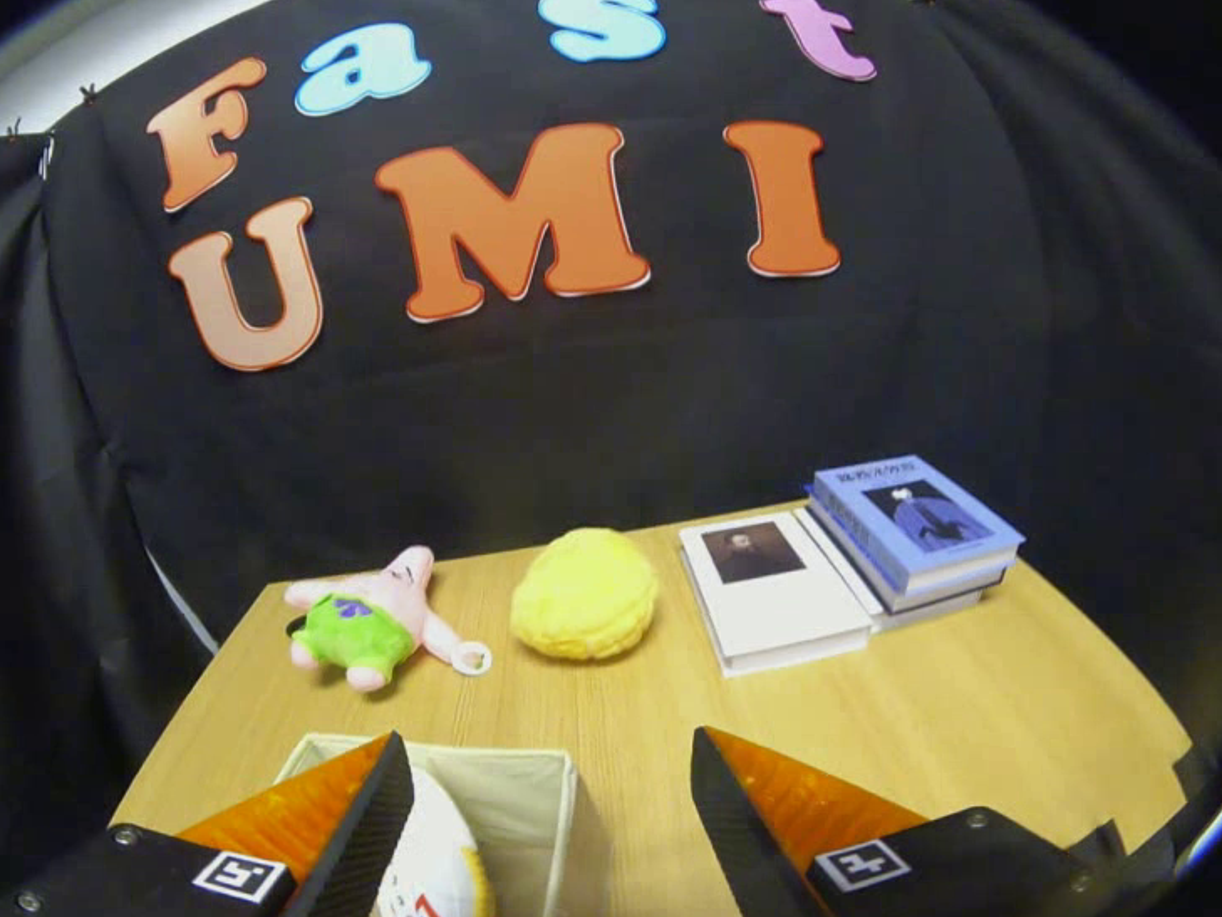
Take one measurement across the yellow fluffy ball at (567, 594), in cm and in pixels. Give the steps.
Actual size ≈ 14.4 cm
Edges: (513, 594), (656, 594)
Apparent size = 656 − 513 = 143 px
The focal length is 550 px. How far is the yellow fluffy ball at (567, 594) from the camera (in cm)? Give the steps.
Depth = focal length × actual size ÷ apparent size = 550 × 14.4 ÷ 143 = 55.4 cm
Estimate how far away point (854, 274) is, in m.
0.665
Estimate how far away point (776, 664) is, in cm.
48.7
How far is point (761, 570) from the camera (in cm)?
58.7
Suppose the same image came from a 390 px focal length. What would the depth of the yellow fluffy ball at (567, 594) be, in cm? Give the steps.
Depth = focal length × actual size ÷ apparent size = 390 × 14.4 ÷ 143 = 39.3 cm
